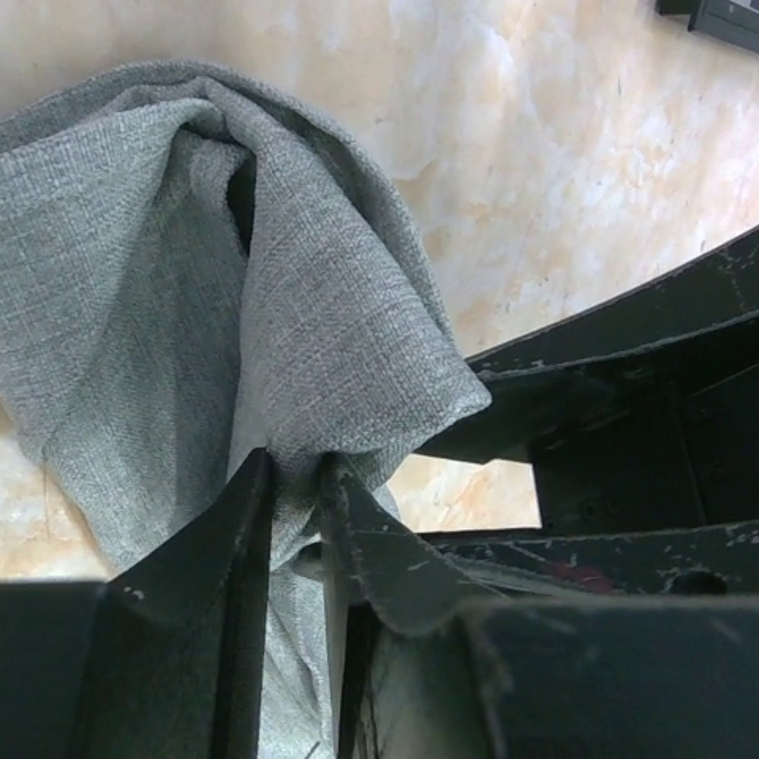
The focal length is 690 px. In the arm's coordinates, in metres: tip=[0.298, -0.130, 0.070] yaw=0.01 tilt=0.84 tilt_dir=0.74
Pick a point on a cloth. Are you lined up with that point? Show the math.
Cloth: pixel (162, 241)
Going straight down, the gripper lands at: (197, 412)
Offset right in the picture ≈ -0.007 m
Offset up in the picture ≈ 0.044 m
Picture right, in the arm's axes = (cos(yaw), sin(yaw)) = (cos(0.01), sin(0.01)) = (1.000, 0.010)
Picture up, in the arm's axes = (-sin(yaw), cos(yaw)) = (-0.010, 1.000)
Move = offset right × picture right + offset up × picture up = -0.007 × (1.000, 0.010) + 0.044 × (-0.010, 1.000) = (-0.007, 0.044) m
Target = tip + move = (0.298, -0.130) + (-0.007, 0.044) = (0.291, -0.086) m
Distance to move = √((-0.007)² + 0.044²) = 0.045 m
Lined up (within 0.02 m)? 0.045 ≥ 0.02, so no
